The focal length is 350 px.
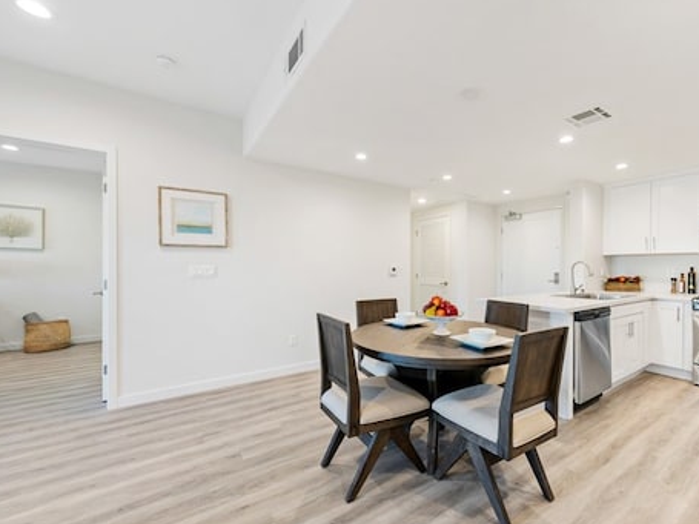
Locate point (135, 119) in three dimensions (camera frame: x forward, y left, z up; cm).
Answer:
(340, 178, 123)

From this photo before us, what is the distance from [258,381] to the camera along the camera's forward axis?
3.80 m

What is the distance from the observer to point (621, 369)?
9.67 ft

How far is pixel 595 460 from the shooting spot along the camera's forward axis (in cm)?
194

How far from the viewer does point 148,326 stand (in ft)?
11.2

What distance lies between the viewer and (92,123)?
326cm

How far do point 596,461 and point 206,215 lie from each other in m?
3.72

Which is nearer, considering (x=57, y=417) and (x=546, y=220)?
(x=57, y=417)

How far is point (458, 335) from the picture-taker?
210 cm

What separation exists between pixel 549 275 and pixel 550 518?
414cm

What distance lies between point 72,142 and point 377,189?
2.91 m

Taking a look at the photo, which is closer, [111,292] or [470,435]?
[470,435]

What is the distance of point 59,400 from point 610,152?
5.52 metres

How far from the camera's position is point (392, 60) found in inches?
74.5

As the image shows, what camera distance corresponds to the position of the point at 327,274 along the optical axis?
4281 millimetres

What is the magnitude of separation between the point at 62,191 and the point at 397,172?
5.16 meters

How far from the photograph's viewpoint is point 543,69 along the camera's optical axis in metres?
1.84

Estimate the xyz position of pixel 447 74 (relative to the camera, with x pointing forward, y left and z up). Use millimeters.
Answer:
(1976, -586, 1074)

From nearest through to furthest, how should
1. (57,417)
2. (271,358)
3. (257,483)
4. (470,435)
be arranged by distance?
1. (470,435)
2. (257,483)
3. (57,417)
4. (271,358)

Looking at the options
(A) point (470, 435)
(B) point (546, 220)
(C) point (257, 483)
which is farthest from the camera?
(B) point (546, 220)

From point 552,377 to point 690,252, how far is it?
3.37 metres

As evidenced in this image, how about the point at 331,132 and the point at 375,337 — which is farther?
the point at 331,132

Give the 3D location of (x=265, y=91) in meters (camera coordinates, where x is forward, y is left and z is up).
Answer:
(3.03, 0.64, 1.38)
